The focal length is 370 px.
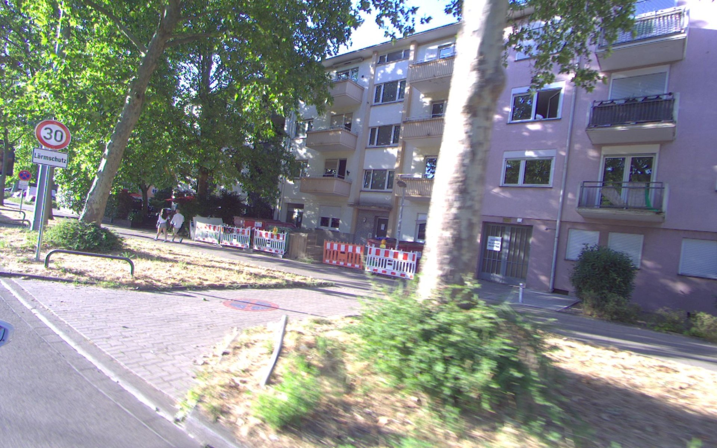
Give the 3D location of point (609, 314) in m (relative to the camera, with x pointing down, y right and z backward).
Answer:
(2.15, 6.88, -10.17)

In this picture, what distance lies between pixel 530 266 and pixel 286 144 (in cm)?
1812

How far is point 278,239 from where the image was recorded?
17.4 m

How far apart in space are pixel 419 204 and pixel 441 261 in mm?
15706

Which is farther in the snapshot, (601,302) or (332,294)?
(601,302)

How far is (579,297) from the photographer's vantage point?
1224 centimetres

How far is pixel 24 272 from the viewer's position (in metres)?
6.65

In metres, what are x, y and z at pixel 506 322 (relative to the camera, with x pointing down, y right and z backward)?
(1.90, 3.29, -8.25)

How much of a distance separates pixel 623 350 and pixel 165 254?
12.1 m

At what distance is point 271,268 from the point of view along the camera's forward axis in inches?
498

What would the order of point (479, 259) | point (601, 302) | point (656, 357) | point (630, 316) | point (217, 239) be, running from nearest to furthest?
point (479, 259) < point (656, 357) < point (630, 316) < point (601, 302) < point (217, 239)

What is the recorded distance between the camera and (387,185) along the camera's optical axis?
20.4m

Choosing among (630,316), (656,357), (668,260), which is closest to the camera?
(656,357)

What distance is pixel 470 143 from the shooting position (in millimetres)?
3590

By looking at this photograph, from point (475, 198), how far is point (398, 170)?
16.4 m

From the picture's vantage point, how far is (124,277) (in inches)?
275

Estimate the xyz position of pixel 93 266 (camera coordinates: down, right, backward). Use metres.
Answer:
(0.66, -5.59, -7.72)

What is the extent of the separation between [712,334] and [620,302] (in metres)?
1.92

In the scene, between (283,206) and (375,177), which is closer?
(375,177)

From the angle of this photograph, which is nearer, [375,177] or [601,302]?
[601,302]

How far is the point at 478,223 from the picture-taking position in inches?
144

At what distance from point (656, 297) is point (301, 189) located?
1787 cm

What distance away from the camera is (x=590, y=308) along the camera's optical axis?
10.6 metres
